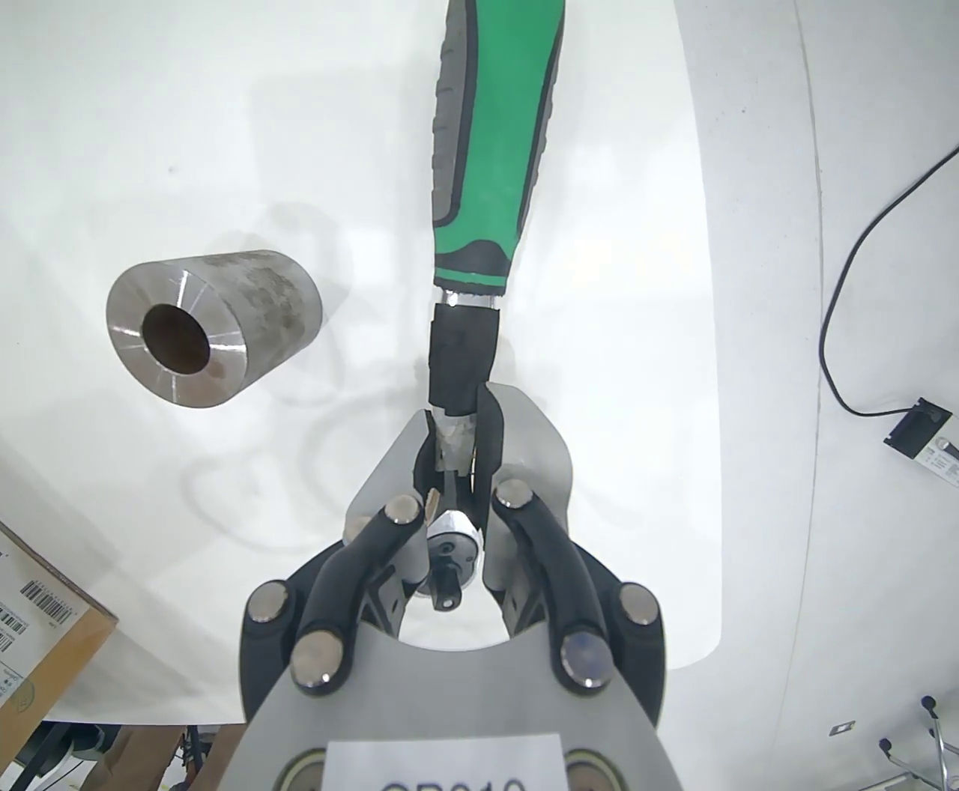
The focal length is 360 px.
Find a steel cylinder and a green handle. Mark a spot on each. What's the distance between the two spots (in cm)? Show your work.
Steel cylinder: at (213, 326), depth ≈ 8.7 cm
Green handle: at (494, 150), depth ≈ 8.4 cm
Gap in the image plane ≈ 8.2 cm
Depth gap = 8.7 - 8.4 = 0.3 cm
Total distance = √(gap in the image plane² + depth gap²) = √(8.2² + 0.3²) = 8.2 cm
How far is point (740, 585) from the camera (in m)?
1.096
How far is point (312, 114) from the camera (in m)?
0.107
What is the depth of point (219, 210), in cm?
12.0
